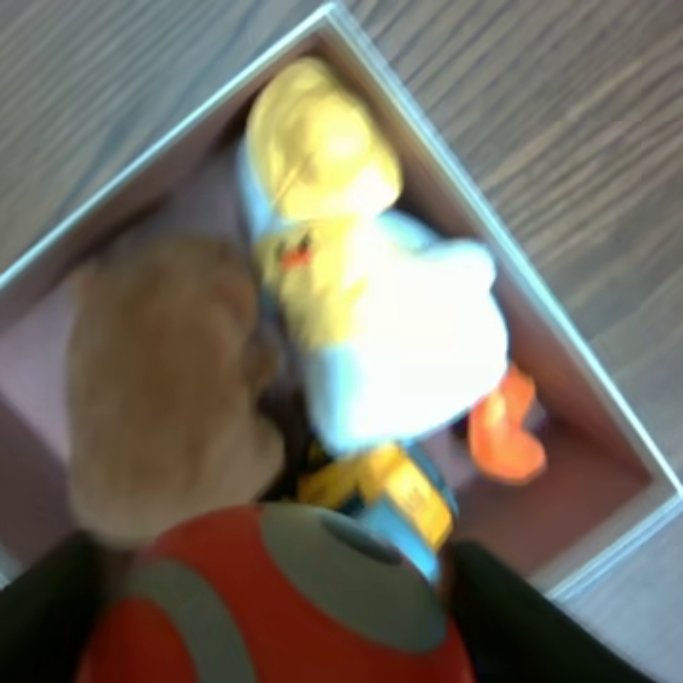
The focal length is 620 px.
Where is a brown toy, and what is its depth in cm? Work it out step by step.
Pixel: (173, 363)
Edge pixels: (69, 394), (260, 390)
Apparent span = √((260 − 69)² + (394 − 390)²) = 191 px
Physical span ≈ 6.4 cm
Depth = focal length × physical span ÷ apparent span = 620 × 6.4 ÷ 191 = 20.8 cm
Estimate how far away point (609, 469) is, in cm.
22.7
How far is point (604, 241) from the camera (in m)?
0.276
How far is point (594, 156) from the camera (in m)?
0.270
